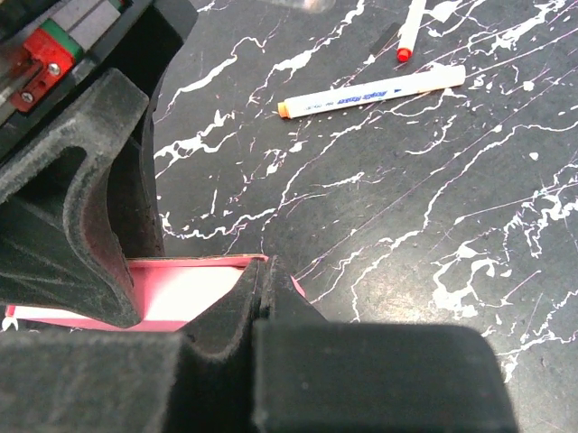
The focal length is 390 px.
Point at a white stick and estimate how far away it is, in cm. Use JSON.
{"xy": [446, 77], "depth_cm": 25.0}
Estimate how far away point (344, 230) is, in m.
0.243
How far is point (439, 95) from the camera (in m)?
0.257
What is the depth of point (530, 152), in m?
0.236
